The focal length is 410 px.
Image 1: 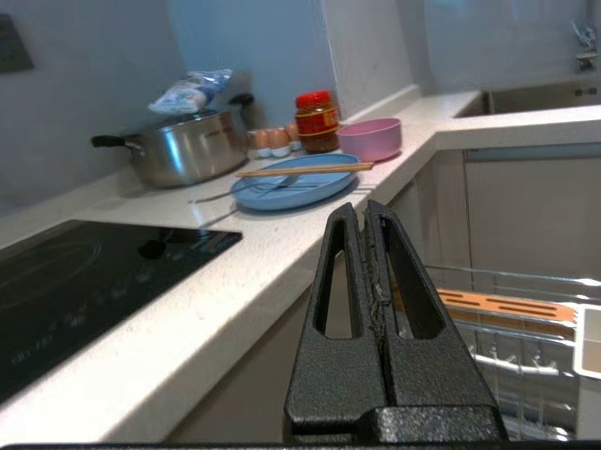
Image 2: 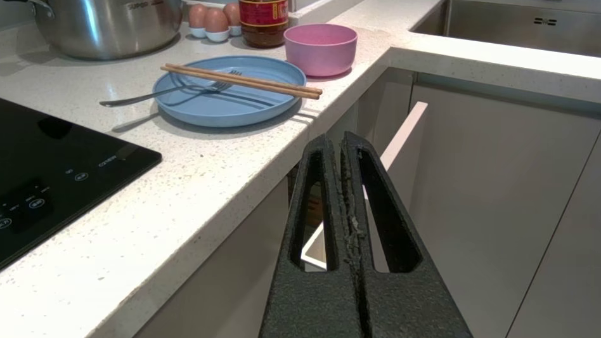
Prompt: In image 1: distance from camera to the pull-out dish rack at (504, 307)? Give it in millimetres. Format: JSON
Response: {"estimate_mm": 686}

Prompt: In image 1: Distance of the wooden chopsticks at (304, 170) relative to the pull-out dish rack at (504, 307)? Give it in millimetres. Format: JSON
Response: {"estimate_mm": 424}

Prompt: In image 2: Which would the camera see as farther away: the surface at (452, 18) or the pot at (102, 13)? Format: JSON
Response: {"estimate": "surface at (452, 18)"}

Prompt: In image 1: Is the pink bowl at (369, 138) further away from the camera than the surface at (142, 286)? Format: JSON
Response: {"estimate": true}

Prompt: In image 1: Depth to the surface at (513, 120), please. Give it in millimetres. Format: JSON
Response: {"estimate_mm": 743}

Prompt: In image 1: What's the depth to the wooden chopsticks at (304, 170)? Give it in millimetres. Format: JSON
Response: {"estimate_mm": 599}

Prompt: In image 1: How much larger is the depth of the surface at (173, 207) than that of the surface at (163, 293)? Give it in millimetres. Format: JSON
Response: {"estimate_mm": 273}

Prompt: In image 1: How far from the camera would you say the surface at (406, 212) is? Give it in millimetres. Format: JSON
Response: {"estimate_mm": 841}

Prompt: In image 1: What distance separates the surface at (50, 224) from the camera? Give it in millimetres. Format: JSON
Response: {"estimate_mm": 745}

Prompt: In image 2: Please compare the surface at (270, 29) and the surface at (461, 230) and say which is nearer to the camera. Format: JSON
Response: {"estimate": "surface at (270, 29)"}

